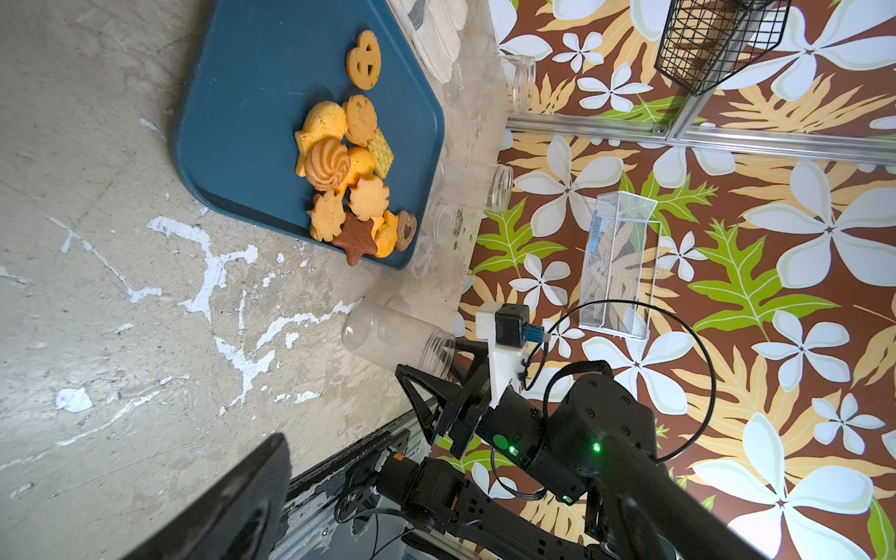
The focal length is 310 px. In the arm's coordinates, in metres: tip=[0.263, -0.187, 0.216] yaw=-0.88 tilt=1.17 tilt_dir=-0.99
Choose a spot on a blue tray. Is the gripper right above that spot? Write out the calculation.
Blue tray: at (278, 45)
Where the gripper would land: (86, 295)
Gap right in the image ≈ 0.151 m
Gap up in the image ≈ 0.105 m
Image right, in the arm's axes = (cos(yaw), sin(yaw)) = (cos(-0.88), sin(-0.88)) = (0.637, -0.771)
Image up, in the arm's axes = (-sin(yaw), cos(yaw)) = (0.771, 0.637)
Move = gap right · image right + gap up · image up = 0.151 · (0.637, -0.771) + 0.105 · (0.771, 0.637) = (0.177, -0.050) m
Goal = tip + move = (0.263, -0.187) + (0.177, -0.050) = (0.440, -0.237) m
Length of the move = √(0.177² + (-0.050)²) = 0.184 m
Lined up (within 0.02 m)? 0.184 ≥ 0.02, so no
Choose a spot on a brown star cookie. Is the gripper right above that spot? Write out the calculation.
Brown star cookie: at (356, 241)
Where the gripper would land: (86, 295)
Gap right in the image ≈ 0.176 m
Gap up in the image ≈ -0.047 m (measured parallel to the ground, though from here the point appears above the landing spot)
Image right, in the arm's axes = (cos(yaw), sin(yaw)) = (cos(-0.88), sin(-0.88)) = (0.637, -0.771)
Image up, in the arm's axes = (-sin(yaw), cos(yaw)) = (0.771, 0.637)
Move = gap right · image right + gap up · image up = 0.176 · (0.637, -0.771) + (-0.047) · (0.771, 0.637) = (0.076, -0.166) m
Goal = tip + move = (0.263, -0.187) + (0.076, -0.166) = (0.339, -0.353) m
Length of the move = √(0.076² + (-0.166)²) = 0.183 m
Lined up (within 0.02 m)? 0.183 ≥ 0.02, so no
